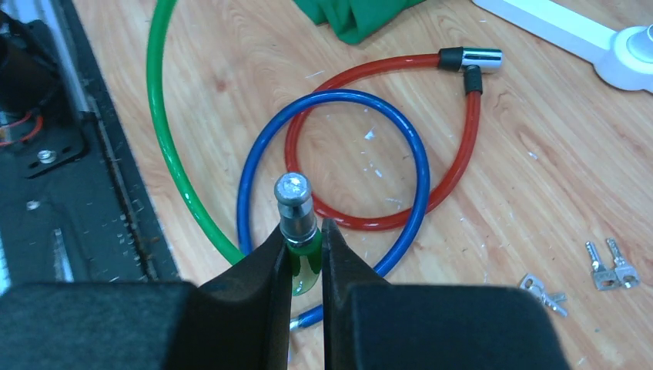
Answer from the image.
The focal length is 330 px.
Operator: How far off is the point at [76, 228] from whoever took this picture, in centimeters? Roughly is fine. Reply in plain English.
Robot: The point at [76, 228] has a depth from the camera of 32 cm.
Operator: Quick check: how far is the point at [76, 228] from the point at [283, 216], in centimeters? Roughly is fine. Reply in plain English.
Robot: Measured point to point, the point at [76, 228] and the point at [283, 216] are 33 cm apart.
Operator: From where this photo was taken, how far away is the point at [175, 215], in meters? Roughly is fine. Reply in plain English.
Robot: Along the camera's viewing axis, the point at [175, 215] is 0.32 m out.
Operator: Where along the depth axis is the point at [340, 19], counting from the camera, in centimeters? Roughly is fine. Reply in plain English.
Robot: From the viewpoint of this photo, the point at [340, 19] is 36 cm away.
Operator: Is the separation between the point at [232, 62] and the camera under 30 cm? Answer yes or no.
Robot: no
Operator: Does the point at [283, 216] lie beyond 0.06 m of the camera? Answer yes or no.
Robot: yes
